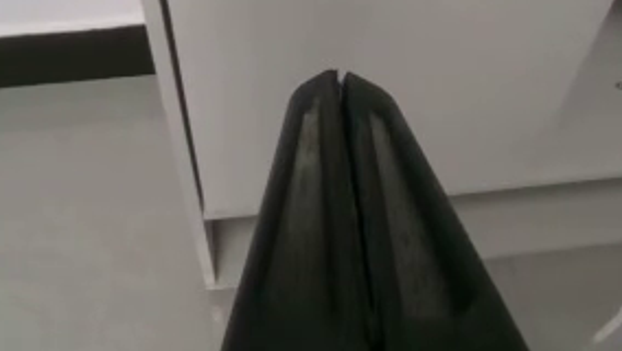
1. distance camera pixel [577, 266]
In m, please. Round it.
Approx. 0.55 meters.
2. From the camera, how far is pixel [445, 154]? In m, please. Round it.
Approx. 0.44 meters.
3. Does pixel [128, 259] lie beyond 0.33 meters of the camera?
Yes.
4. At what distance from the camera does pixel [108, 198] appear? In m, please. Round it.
Approx. 0.56 meters.
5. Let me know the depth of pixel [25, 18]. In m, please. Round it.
Approx. 0.56 meters.
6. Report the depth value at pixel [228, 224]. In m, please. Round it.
Approx. 0.53 meters.
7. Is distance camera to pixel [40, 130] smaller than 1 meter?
Yes.
